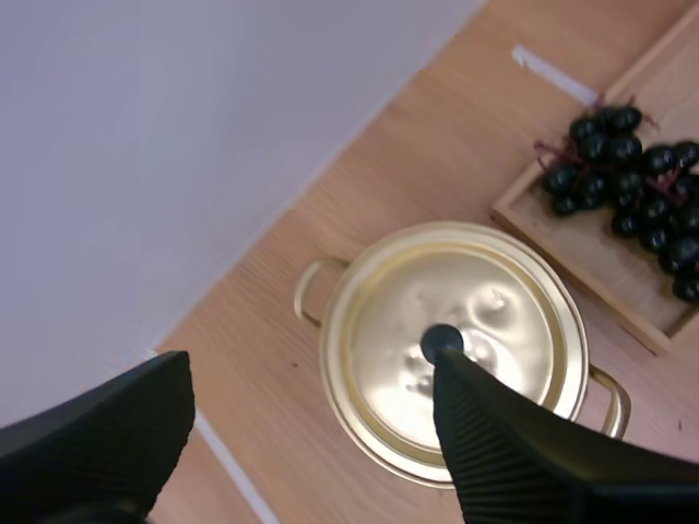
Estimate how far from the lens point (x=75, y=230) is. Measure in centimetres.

25.9 cm

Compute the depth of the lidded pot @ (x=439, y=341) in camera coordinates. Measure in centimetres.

25.4 cm

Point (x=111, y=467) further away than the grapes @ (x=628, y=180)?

No

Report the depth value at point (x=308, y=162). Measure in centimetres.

38.8 cm

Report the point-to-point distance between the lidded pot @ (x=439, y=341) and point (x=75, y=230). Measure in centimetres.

23.3 cm

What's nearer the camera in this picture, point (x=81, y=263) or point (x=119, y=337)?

Point (x=81, y=263)

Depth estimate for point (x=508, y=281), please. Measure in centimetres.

28.0 cm

